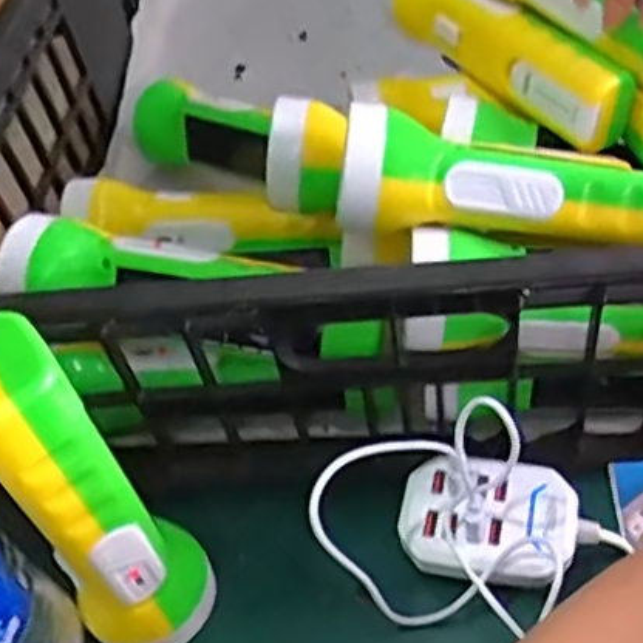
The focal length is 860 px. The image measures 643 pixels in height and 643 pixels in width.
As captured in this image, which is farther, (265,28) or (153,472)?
(265,28)

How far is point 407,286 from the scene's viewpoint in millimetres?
319

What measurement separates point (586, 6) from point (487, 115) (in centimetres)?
7.1

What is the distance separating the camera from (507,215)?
345 mm

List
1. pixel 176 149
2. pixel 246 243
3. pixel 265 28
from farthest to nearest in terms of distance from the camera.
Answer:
pixel 265 28, pixel 176 149, pixel 246 243

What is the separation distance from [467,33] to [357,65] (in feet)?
0.627

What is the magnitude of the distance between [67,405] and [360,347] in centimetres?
13.2

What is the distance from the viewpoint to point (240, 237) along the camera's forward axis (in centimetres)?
48.3

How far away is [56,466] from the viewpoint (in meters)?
0.279

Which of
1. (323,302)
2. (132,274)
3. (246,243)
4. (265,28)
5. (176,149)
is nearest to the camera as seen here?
(323,302)

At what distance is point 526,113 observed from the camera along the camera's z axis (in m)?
0.450

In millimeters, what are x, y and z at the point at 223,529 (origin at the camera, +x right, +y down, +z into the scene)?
(-44, 97, 409)

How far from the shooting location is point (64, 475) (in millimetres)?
284

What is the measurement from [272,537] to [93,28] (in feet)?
1.121

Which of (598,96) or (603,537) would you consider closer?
(603,537)

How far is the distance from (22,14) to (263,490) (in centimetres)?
27.9

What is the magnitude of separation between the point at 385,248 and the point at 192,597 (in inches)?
6.65

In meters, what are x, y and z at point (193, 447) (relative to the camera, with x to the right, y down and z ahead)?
(-0.059, 0.059, 0.418)

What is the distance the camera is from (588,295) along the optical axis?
31.6cm

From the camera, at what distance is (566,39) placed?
0.425 metres

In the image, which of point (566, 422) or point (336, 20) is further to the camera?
point (336, 20)

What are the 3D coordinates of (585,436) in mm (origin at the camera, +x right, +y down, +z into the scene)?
(125, 55, 395)

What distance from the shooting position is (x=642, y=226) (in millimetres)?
341
